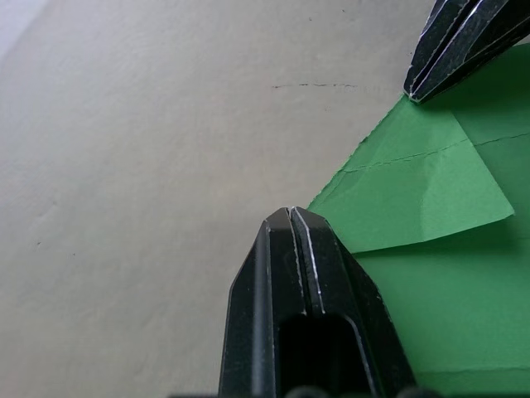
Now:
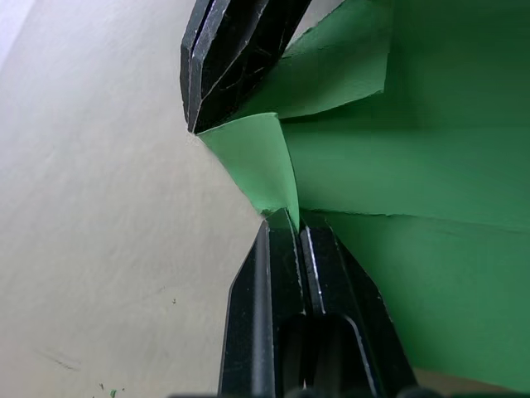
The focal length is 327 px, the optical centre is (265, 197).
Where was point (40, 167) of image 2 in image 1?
[26, 217]
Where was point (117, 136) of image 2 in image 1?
[147, 194]
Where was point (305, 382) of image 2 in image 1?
on the gripper
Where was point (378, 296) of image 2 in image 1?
on the gripper
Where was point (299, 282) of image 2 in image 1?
on the gripper
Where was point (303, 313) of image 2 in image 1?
on the gripper
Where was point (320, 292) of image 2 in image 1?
on the gripper
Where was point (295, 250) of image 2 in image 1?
on the gripper
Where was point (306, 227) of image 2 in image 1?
on the gripper
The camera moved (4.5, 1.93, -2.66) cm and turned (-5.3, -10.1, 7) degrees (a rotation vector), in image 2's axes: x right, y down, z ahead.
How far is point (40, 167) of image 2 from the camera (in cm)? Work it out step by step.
Same point in image 1: (26, 217)
Lens distortion: small
With the camera's turn undone = (26, 217) rotated by (5.3, 10.1, -7) degrees = (108, 209)
Disparity in x = 108 - 40 = 68 px
Pixels from centre = 108 - 265 = -157 px
Depth = (focal length * move right - pixels from centre * move ahead) / disparity = (327 * 4.5 - (-157) * (-2.66)) / 68 = (1471.5 - 417.62) / 68 = 1053.88 / 68 = 15.5 cm
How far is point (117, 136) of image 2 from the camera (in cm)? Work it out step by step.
Same point in image 1: (147, 194)
Lens distortion: small
With the camera's turn undone = (147, 194) rotated by (5.3, 10.1, -7) degrees = (207, 175)
Disparity in x = 207 - 117 = 90 px
Pixels from centre = 207 - 265 = -58 px
Depth = (focal length * move right - pixels from centre * move ahead) / disparity = (327 * 4.5 - (-58) * (-2.66)) / 90 = (1471.5 - 154.28) / 90 = 1317.22 / 90 = 14.6 cm
